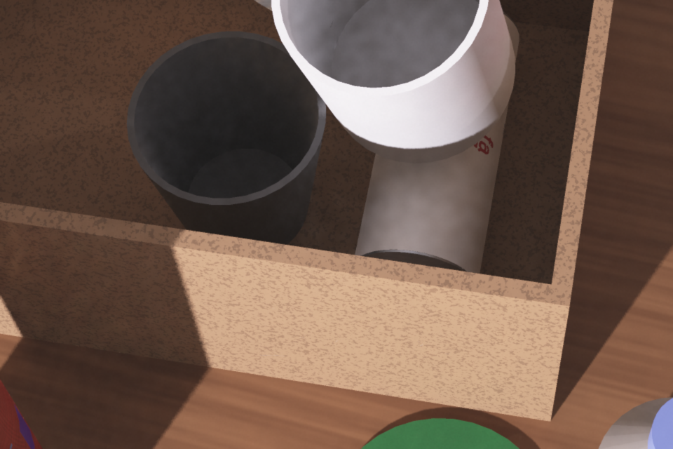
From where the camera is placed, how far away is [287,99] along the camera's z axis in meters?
0.751

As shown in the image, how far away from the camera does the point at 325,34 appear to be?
28.09 inches

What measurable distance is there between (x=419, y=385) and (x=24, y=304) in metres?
0.168

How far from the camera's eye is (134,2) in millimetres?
836

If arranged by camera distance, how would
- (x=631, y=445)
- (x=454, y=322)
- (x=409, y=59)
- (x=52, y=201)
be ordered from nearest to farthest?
1. (x=631, y=445)
2. (x=454, y=322)
3. (x=409, y=59)
4. (x=52, y=201)

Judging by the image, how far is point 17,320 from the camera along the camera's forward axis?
74.7cm

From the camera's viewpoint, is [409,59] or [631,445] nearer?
[631,445]

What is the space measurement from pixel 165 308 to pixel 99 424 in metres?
0.074

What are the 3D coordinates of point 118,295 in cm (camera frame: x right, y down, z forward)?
(-8.7, 2.9, 70.0)

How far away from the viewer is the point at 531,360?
0.679m

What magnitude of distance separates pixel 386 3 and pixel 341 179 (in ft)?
0.303

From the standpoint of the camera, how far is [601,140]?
0.793 meters

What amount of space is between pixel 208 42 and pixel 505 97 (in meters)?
0.127

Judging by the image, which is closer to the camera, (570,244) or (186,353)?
(570,244)

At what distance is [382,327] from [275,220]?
0.267 feet

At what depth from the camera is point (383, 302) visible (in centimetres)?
65.5

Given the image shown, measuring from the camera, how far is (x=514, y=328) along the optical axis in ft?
2.147

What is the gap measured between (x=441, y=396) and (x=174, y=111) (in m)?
0.167

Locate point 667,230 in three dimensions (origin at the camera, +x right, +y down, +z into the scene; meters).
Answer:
(0.146, 0.003, 0.771)

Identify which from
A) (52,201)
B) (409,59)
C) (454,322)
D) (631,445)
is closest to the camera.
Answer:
(631,445)

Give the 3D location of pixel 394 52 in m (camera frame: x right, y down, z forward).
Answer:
(0.024, -0.072, 0.728)

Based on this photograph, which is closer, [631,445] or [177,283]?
[631,445]

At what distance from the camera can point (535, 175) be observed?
0.783 m
